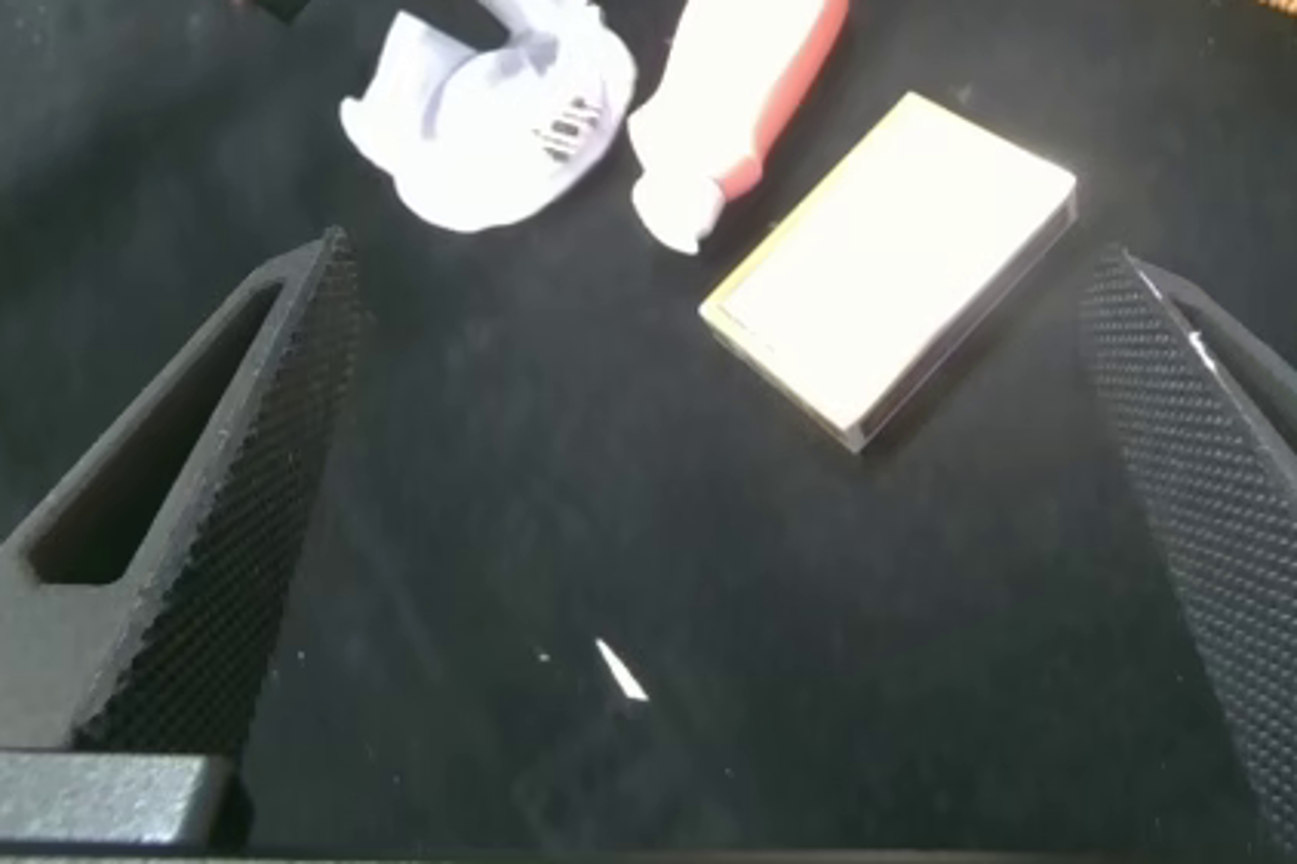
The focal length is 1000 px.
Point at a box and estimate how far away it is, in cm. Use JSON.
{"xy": [892, 262], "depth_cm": 28.2}
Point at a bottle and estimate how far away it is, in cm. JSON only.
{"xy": [739, 72], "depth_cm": 32.5}
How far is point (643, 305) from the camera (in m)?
0.33
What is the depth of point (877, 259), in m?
0.28
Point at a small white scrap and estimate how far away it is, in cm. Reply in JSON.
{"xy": [625, 671], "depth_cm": 27.5}
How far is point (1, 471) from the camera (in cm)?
41.4
